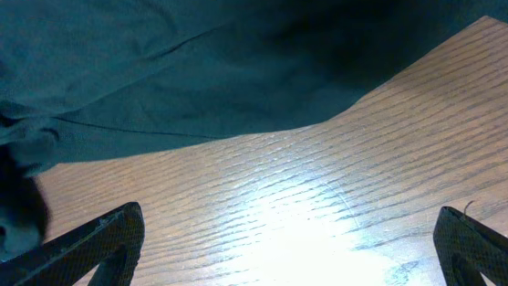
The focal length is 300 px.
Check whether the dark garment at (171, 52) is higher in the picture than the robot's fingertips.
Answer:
Yes.
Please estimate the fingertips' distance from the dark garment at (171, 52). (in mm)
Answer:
164mm.
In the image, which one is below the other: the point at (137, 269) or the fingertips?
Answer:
The point at (137, 269).
